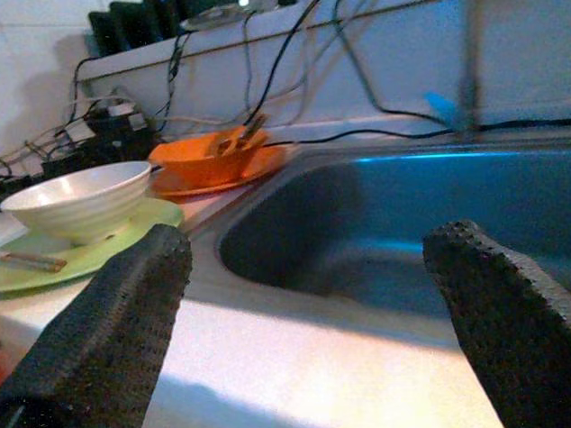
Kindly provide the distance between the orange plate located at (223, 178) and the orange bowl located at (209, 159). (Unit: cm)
It's about 5.0 cm.
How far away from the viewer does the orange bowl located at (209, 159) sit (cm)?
It's 48.5 cm away.
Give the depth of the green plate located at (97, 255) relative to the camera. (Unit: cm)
37.8 cm.
